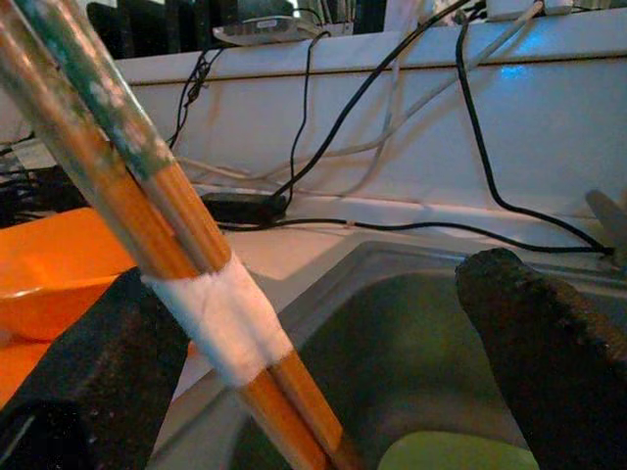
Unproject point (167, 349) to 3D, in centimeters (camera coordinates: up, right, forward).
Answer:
(-2.3, -2.9, 7.6)

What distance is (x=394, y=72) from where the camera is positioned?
43.2cm

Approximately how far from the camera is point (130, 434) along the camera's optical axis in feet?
0.209

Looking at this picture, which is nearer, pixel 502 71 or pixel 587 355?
pixel 587 355

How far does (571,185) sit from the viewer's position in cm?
40.1

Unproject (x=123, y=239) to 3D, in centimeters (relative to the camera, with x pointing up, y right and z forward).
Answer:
(-0.1, -2.9, 6.0)

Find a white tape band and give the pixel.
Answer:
[211,305]

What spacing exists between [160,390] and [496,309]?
0.231 feet

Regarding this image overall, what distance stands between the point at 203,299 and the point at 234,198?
510mm

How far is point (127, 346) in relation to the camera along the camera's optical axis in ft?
0.211

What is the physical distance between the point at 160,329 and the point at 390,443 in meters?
0.366

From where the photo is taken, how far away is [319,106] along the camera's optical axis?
494 mm

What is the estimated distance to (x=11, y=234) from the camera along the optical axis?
0.331 m

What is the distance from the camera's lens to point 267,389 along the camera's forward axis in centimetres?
7.6

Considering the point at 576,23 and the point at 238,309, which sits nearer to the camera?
the point at 238,309

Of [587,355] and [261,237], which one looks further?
[261,237]

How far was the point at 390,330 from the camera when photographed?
380 mm

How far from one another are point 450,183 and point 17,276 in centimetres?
44.0
